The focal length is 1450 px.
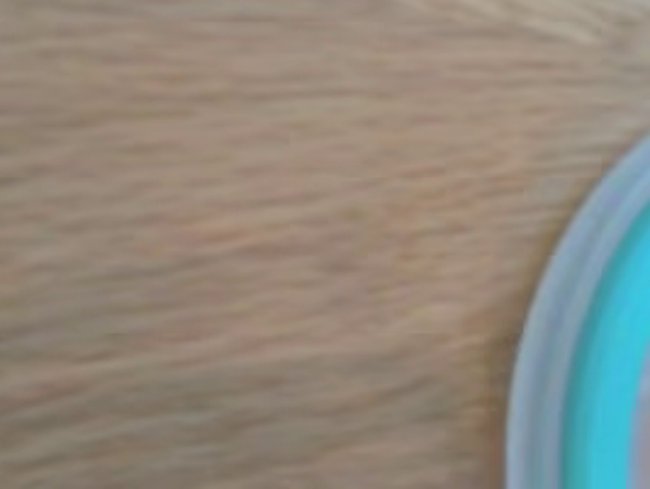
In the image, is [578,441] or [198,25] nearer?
[198,25]

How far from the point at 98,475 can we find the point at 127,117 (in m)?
0.031

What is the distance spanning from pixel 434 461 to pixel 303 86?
0.130 ft

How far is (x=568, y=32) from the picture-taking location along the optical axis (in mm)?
147

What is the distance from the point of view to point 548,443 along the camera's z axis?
15.0 cm

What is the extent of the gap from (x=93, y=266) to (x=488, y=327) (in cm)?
4.2

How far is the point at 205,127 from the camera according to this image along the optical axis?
0.419 ft

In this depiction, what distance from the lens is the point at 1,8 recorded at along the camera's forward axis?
0.117 m

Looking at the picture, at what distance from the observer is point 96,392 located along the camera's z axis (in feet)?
0.412

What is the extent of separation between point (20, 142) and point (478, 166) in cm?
4.7

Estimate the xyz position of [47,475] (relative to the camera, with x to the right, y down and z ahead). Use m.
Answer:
(-0.023, 0.019, 0.124)

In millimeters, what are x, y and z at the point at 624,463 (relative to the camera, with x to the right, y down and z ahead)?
(31, 22, 152)

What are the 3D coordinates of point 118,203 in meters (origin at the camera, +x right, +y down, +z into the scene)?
(-0.018, -0.004, 0.124)

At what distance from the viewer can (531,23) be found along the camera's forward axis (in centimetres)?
14.5

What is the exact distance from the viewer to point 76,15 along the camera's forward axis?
0.396ft

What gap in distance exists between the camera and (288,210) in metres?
0.133

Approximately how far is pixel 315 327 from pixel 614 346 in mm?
33

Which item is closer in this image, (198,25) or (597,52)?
(198,25)

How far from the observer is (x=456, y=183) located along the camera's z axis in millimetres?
142
